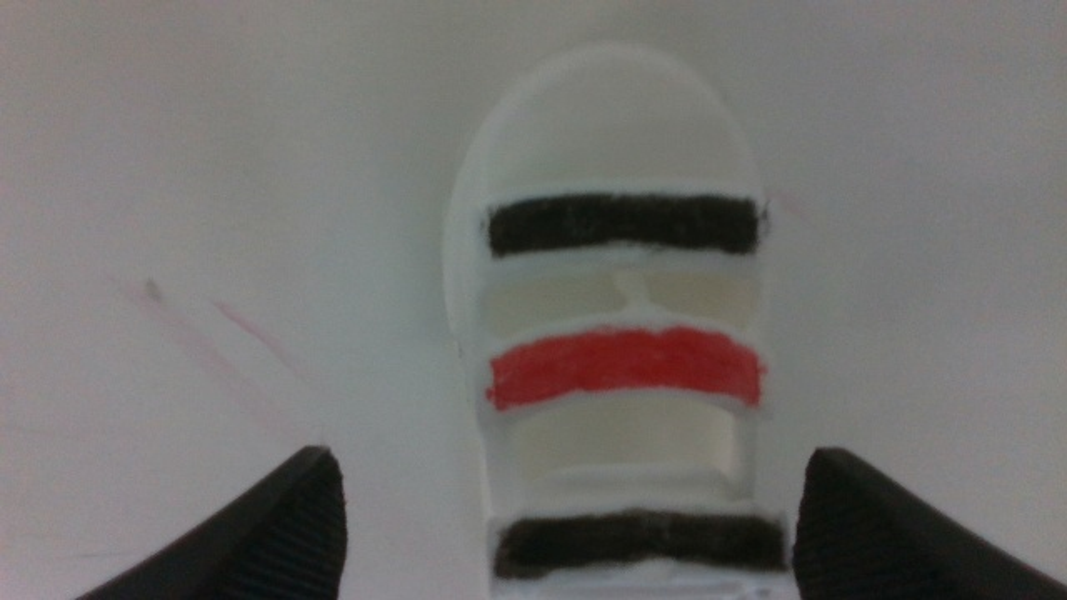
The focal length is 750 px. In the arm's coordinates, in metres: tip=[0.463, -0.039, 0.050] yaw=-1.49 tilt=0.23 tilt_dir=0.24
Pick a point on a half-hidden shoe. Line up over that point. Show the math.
Half-hidden shoe: at (609, 317)
Spot straight below the gripper: (575, 486)
Error right in the picture ~ 0.005 m
Error up in the picture ~ 0.028 m
Picture right, in the arm's axes = (cos(yaw), sin(yaw)) = (cos(-1.49), sin(-1.49)) = (0.081, -0.997)
Picture up, in the arm's axes = (-sin(yaw), cos(yaw)) = (0.997, 0.081)
Move = error right * picture right + error up * picture up = 0.005 * (0.081, -0.997) + 0.028 * (0.997, 0.081) = (0.028, -0.003) m
Goal = tip + move = (0.463, -0.039) + (0.028, -0.003) = (0.491, -0.042) m
Distance to move = sqrt(0.028**2 + (-0.003)**2) = 0.028 m
Lined up to begin with (within 0.02 m)? 0.028 >= 0.02, so no
